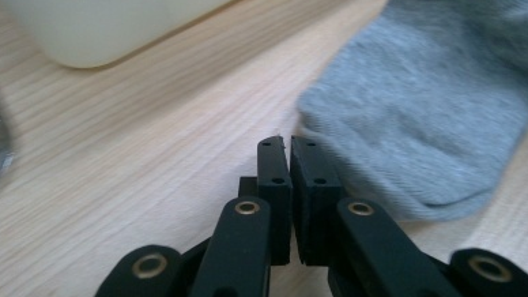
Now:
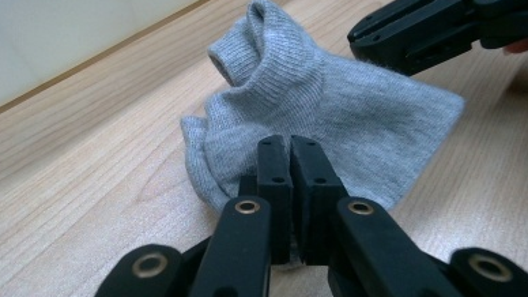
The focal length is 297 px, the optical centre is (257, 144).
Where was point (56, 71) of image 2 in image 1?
[184, 20]
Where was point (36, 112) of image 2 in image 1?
[165, 57]
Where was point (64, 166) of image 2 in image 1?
[195, 110]
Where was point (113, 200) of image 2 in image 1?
[242, 147]
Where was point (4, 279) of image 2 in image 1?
[154, 201]
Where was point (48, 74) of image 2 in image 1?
[177, 22]
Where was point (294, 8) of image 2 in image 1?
out of view
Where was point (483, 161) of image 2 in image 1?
out of view
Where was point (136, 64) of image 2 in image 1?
[254, 20]
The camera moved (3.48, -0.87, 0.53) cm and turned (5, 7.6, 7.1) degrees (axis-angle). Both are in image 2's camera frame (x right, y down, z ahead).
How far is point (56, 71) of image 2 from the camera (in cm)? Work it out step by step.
Match in image 1: (184, 20)
Lens distortion: small
Without the rotation = (184, 20) rotated by (-5, -7.6, -7.1) degrees = (130, 57)
Disparity in x = 130 − 56 = 74 px
Pixels from centre = 130 − 257 = -127 px
Depth = (focal length × move right − pixels from centre × move ahead) / disparity = (297 × 3.48 − (-127) × 0.53) / 74 = (1033.56 − (-67.31)) / 74 = 1100.87 / 74 = 14.9 cm
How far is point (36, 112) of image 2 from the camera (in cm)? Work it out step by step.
Match in image 1: (165, 57)
Lens distortion: small
Without the rotation = (165, 57) rotated by (-5, -7.6, -7.1) degrees = (113, 95)
Disparity in x = 113 − 36 = 77 px
Pixels from centre = 113 − 257 = -144 px
Depth = (focal length × move right − pixels from centre × move ahead) / disparity = (297 × 3.48 − (-144) × 0.53) / 77 = (1033.56 − (-76.32)) / 77 = 1109.88 / 77 = 14.4 cm
